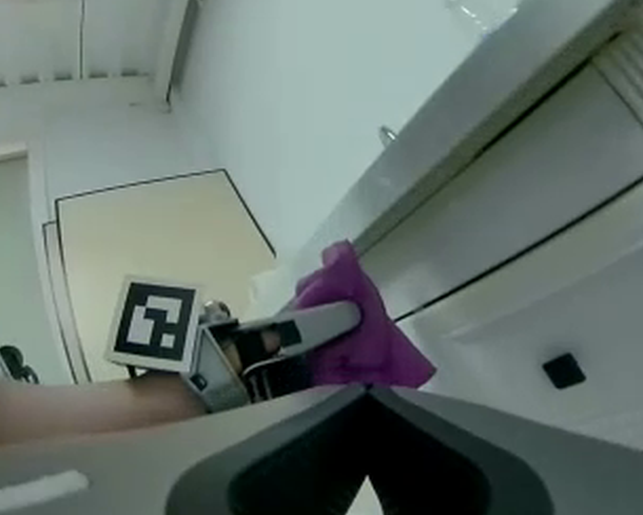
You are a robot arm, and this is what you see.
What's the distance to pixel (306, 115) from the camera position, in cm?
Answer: Estimated at 110.4 cm.
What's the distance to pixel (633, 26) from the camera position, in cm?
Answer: Estimated at 11.7 cm.
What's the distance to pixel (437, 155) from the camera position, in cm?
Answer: Estimated at 22.0 cm.
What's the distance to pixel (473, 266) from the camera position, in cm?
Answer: Estimated at 27.6 cm.
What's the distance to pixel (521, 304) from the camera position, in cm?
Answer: Estimated at 23.9 cm.
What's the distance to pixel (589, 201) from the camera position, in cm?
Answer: Estimated at 18.2 cm.
